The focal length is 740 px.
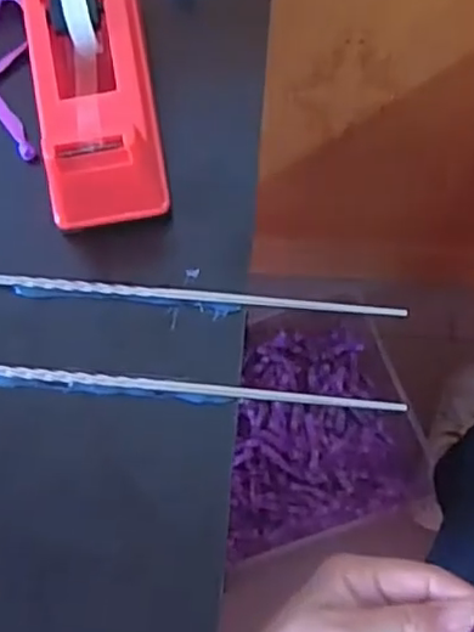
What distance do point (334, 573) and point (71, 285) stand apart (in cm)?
19.2

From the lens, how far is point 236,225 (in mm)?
397

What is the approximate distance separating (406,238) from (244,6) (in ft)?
2.10

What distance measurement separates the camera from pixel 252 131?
0.42 meters

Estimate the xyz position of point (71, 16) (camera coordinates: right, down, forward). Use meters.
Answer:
(-0.081, -0.147, 0.354)

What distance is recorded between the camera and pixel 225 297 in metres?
0.38

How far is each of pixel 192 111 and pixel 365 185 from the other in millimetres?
587

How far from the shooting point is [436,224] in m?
1.02

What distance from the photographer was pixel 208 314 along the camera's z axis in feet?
1.23

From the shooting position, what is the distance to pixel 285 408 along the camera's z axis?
3.255 feet

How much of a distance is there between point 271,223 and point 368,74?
1.030 feet

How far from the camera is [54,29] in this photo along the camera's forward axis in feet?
1.20

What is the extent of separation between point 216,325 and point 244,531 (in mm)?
689

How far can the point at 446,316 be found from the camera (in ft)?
3.87

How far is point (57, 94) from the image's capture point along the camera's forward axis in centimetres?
36.2

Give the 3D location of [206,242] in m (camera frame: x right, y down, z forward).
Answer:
(-0.017, -0.039, 0.393)

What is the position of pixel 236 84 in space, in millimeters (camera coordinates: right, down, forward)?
(-1, -138, 438)

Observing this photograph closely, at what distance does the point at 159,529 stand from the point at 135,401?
61mm
